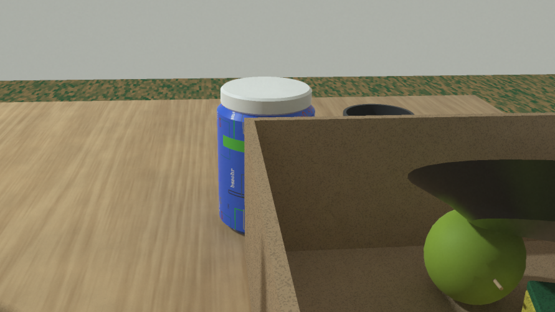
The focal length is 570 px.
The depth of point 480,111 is 893 mm.
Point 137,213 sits 552 mm from the camera.
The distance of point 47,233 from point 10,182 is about 135 mm.
